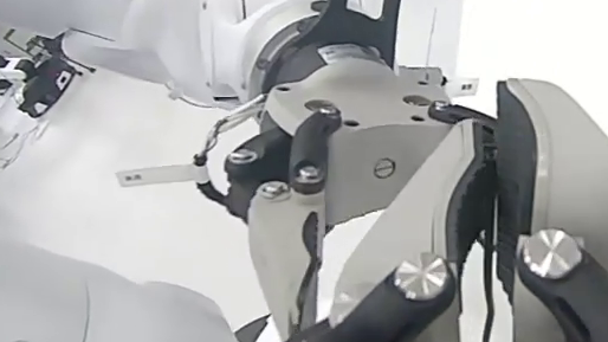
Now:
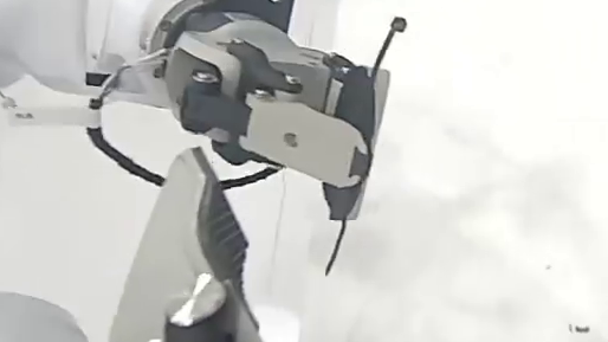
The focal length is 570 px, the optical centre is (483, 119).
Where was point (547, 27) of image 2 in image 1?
out of view
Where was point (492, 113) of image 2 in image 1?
out of view
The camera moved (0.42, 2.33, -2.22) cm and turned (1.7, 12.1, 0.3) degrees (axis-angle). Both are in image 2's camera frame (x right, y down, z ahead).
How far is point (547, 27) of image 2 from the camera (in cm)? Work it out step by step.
Match in image 1: out of view, so can't triangulate
Depth by eye ≈ 46.4 cm
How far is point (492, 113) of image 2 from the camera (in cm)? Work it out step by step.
Match in image 1: out of view, so can't triangulate
Depth by eye ≈ 43.9 cm
